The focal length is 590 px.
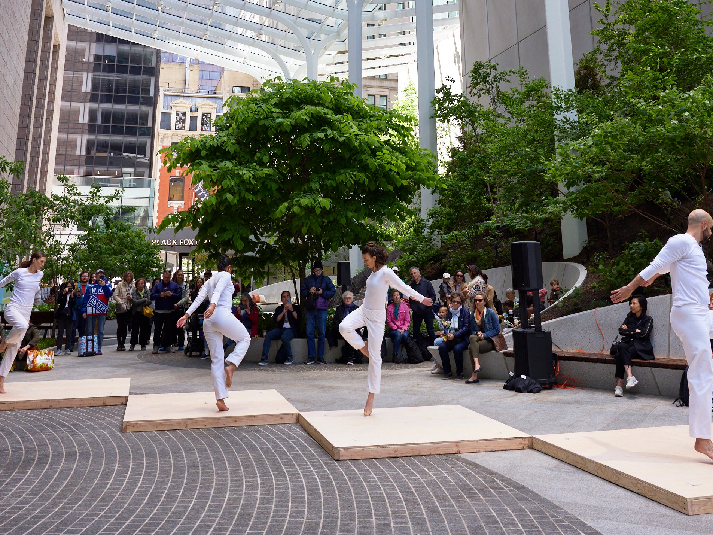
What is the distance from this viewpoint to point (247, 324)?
13.8 meters

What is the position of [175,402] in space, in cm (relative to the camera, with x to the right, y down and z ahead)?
(-234, 175, 766)

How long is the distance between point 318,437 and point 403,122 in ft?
33.3

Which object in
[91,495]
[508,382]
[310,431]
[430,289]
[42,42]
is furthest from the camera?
[42,42]

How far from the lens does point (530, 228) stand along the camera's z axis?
767 inches

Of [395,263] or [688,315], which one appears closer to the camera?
[688,315]

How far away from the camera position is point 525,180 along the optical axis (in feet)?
52.0

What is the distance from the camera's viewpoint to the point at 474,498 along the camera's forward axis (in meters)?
4.09

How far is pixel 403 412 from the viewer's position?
22.5 ft

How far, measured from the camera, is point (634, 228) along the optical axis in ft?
52.3

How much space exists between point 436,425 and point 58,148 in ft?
253

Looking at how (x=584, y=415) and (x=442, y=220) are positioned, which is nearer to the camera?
(x=584, y=415)

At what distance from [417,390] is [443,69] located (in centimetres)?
4035

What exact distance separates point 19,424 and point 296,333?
24.4ft

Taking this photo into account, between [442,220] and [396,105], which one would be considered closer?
[442,220]

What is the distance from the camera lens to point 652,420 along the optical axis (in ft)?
22.0

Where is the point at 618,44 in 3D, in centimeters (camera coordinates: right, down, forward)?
(659, -560, 1478)

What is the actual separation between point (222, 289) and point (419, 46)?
19.1 m

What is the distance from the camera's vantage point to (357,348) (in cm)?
666

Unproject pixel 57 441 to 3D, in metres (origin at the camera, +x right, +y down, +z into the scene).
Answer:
(-3.00, 1.75, 5.96)

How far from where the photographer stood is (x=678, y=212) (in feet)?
37.3

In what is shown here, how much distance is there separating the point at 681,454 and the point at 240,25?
31.7m

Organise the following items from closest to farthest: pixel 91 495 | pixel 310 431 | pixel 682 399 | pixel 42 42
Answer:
pixel 91 495
pixel 310 431
pixel 682 399
pixel 42 42
